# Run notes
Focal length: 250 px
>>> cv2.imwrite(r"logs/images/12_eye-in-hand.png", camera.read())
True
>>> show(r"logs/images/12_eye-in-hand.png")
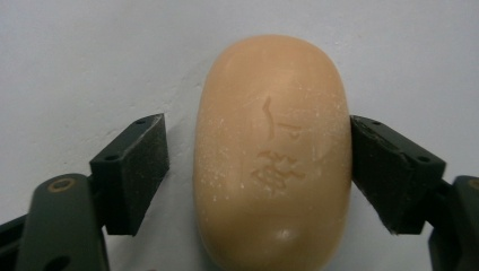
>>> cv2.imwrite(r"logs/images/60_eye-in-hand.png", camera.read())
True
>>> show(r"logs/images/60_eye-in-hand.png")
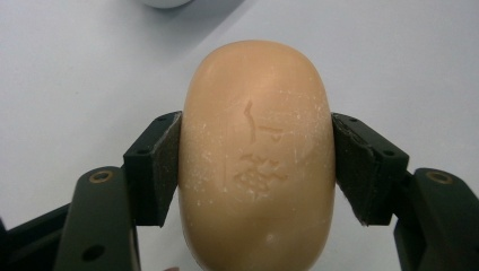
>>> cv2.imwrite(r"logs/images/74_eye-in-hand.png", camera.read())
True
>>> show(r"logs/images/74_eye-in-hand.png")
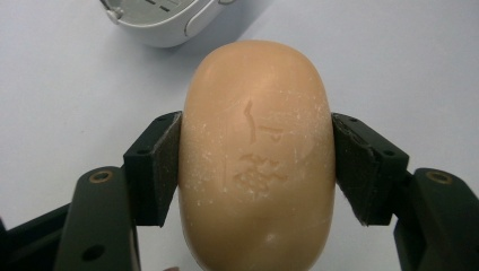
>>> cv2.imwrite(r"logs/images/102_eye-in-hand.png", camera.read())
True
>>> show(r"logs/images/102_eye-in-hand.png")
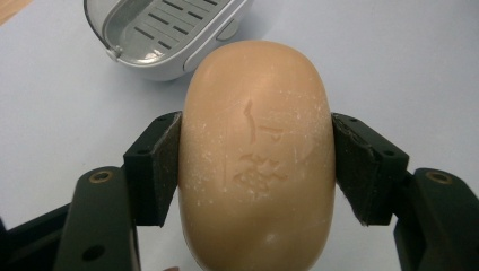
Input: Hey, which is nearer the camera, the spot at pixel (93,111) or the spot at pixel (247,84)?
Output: The spot at pixel (247,84).
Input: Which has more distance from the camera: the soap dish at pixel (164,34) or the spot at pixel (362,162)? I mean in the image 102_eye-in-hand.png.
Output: The soap dish at pixel (164,34).
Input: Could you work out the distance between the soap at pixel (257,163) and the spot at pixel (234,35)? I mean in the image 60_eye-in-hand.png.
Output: ~15.2 cm.
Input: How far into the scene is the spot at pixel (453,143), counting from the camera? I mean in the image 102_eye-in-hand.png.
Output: ~20.0 cm.
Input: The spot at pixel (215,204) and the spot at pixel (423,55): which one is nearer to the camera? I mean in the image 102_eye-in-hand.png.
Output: The spot at pixel (215,204).
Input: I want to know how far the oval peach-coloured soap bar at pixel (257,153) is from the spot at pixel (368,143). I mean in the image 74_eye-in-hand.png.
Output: ~3.6 cm.
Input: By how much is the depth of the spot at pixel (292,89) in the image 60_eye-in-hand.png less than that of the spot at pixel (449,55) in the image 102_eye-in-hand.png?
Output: 12.9 cm.
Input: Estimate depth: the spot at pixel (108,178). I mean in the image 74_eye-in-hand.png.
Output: ~7.2 cm.
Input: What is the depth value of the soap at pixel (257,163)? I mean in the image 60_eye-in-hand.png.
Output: ~7.8 cm.
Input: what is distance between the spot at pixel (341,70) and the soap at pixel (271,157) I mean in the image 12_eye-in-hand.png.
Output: ~7.0 cm.
